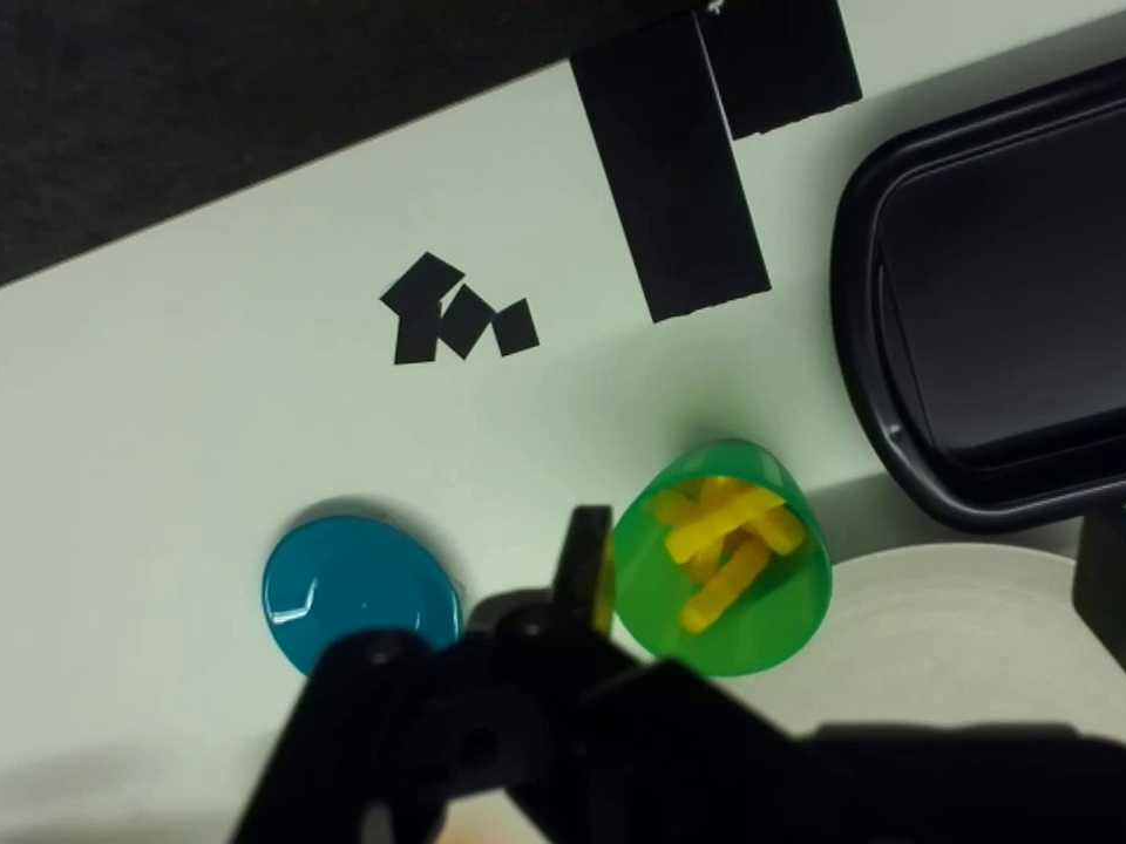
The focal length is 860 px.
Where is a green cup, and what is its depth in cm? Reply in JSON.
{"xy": [767, 625], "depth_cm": 31.1}
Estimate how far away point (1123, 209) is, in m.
0.31
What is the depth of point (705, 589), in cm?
32.0
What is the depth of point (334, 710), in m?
0.10
